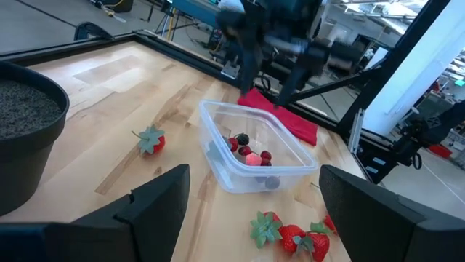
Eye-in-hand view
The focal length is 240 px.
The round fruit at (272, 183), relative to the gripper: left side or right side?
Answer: right
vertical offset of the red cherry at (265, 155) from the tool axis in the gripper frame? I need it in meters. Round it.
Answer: down by 0.13
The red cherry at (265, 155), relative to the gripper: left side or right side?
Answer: right
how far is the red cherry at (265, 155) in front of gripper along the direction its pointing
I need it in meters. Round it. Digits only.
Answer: 0.30
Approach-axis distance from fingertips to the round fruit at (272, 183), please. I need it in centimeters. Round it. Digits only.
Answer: 21
